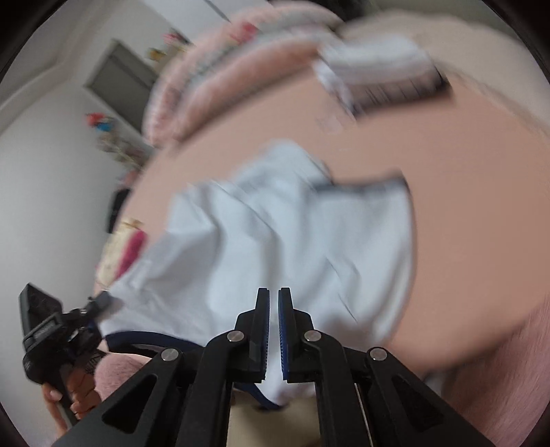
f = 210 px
Pick the farther one: point (x=291, y=320) or point (x=422, y=229).
[A] point (x=422, y=229)
[B] point (x=291, y=320)
[A]
Pick the farther one: point (x=191, y=65) or point (x=106, y=171).
[A] point (x=191, y=65)
[B] point (x=106, y=171)
[B]
Pick the farther one: point (x=297, y=143) or point (x=112, y=139).
[A] point (x=112, y=139)
[B] point (x=297, y=143)
[A]
camera to point (x=423, y=321) distance pls
[A] 3.6 inches
[B] 5.7 inches
[B]
Could you tell me how far apart point (x=112, y=139) and point (x=297, y=143) really are?
[A] 122.8 inches
[B] 256.5 inches
[A]
What's the length of the vector from point (x=422, y=229) to point (x=106, y=171)?
[A] 71.8 inches
[B] 119.8 inches
[B]
